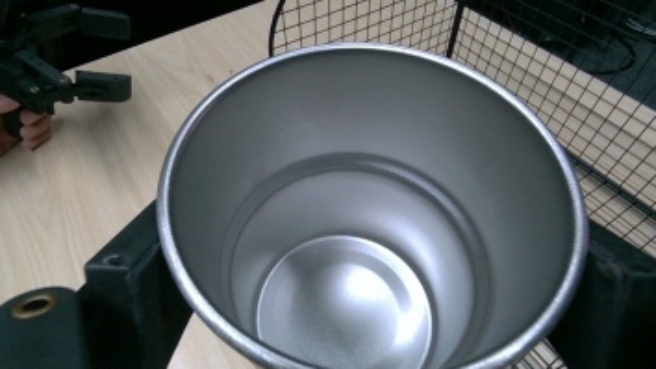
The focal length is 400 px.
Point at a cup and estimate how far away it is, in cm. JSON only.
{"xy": [367, 227], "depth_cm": 12.8}
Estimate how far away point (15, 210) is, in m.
0.345
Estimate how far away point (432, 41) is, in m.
0.482
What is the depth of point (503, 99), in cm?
7.6
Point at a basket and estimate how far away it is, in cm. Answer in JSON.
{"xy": [627, 115], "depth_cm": 38.4}
